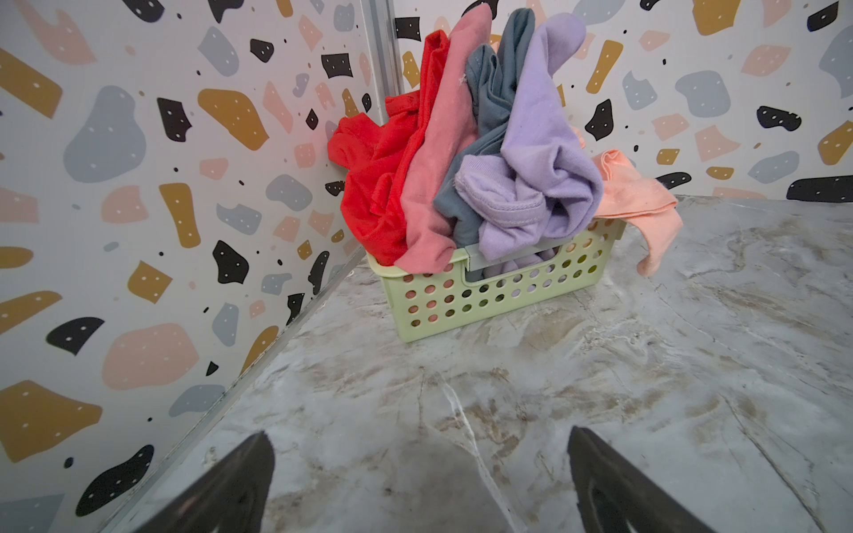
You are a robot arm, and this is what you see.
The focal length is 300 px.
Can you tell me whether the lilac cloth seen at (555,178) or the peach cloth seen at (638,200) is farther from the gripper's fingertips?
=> The peach cloth.
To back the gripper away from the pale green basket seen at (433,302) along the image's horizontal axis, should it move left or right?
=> Left.
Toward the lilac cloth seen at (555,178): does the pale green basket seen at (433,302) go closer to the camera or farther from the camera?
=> Closer.
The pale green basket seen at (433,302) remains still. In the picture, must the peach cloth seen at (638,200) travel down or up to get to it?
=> Down.
